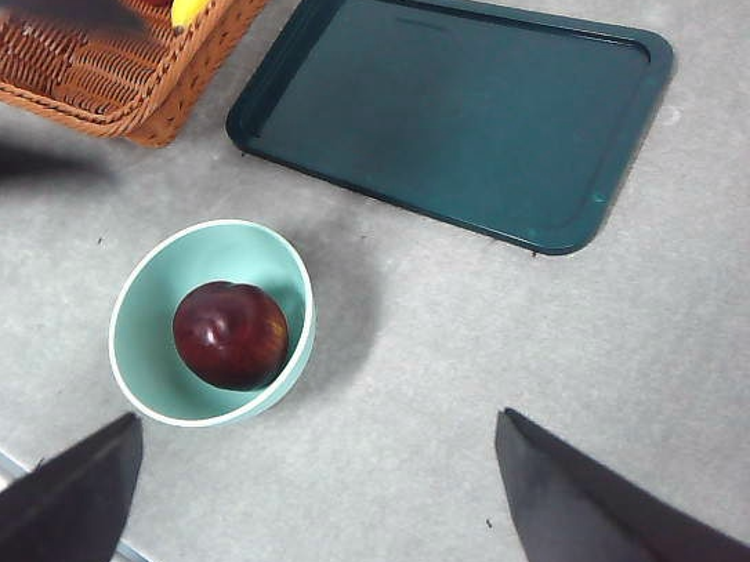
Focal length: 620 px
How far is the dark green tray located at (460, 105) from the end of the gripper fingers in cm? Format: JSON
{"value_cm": 33.6}
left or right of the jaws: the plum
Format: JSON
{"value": "left"}
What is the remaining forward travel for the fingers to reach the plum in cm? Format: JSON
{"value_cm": 19.0}
